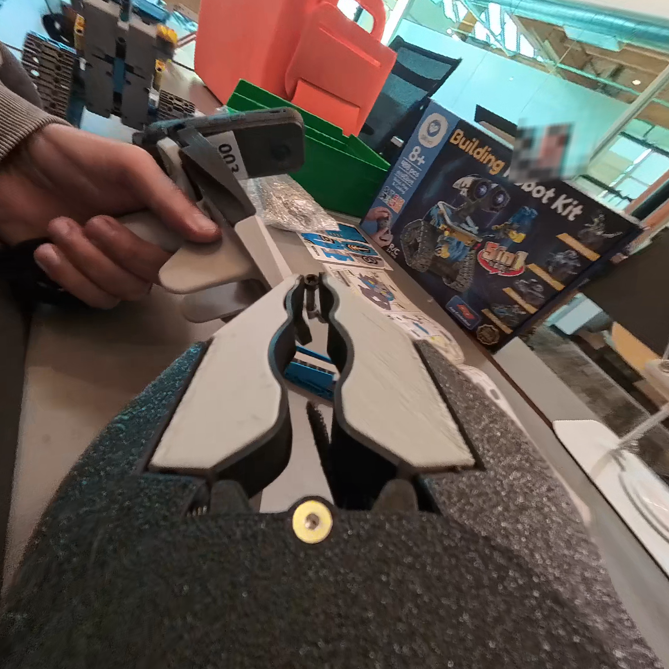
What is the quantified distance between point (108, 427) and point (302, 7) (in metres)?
0.734

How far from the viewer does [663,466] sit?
7.930ft

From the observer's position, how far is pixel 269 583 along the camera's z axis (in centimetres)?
4.7

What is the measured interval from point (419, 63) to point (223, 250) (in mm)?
1427

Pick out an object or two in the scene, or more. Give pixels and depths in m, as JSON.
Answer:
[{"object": "kit box", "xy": [496, 233], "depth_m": 0.456}, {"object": "orange bag", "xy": [293, 42], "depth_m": 0.554}, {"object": "green bin", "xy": [327, 165], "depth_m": 0.511}]

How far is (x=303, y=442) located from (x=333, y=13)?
687 mm

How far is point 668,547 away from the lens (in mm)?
377

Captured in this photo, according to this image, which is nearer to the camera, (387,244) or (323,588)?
(323,588)

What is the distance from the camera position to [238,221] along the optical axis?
6.31 inches

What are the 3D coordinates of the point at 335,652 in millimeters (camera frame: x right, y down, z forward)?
(0, 38, 43)

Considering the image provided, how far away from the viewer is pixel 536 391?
1.615 ft

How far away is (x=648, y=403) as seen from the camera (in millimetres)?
3069

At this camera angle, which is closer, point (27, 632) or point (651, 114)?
point (27, 632)

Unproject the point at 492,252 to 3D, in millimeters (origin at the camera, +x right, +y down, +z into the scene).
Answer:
(218, -117, 466)

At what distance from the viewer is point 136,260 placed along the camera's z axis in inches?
6.83

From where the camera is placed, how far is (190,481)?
0.201ft

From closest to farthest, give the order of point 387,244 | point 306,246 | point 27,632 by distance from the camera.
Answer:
point 27,632, point 306,246, point 387,244

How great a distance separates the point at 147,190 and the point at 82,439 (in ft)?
0.431
